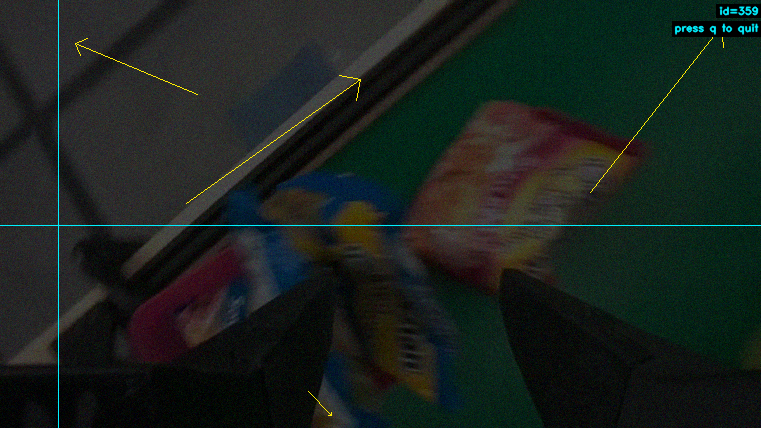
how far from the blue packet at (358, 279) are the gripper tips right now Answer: 8.4 cm
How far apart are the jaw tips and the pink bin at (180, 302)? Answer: 22.7 cm
